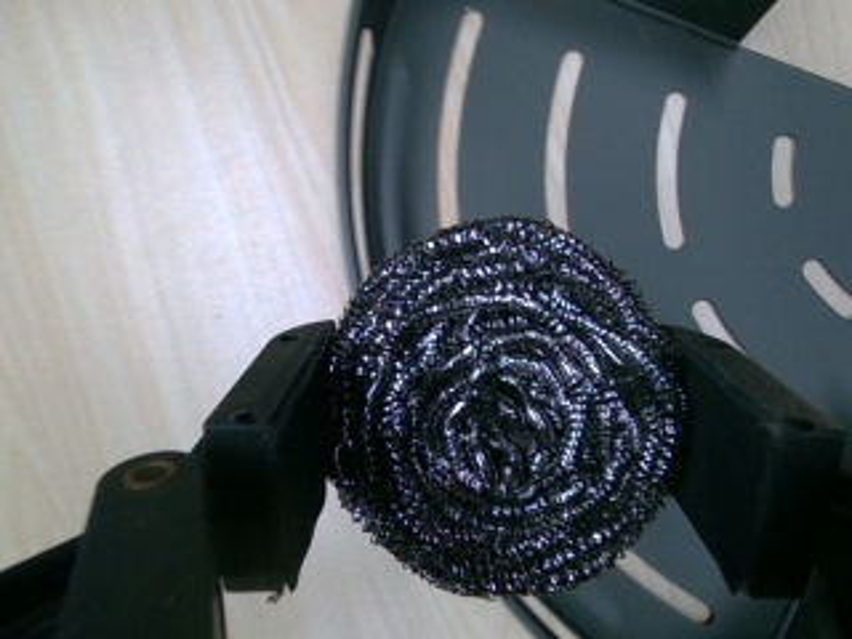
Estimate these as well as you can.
Question: Give three numbers, x, y, z, in millimeters: the position of the round steel-wool scourer relative to the camera, with axes x right, y down, z forward.
Answer: (9, 9, 72)

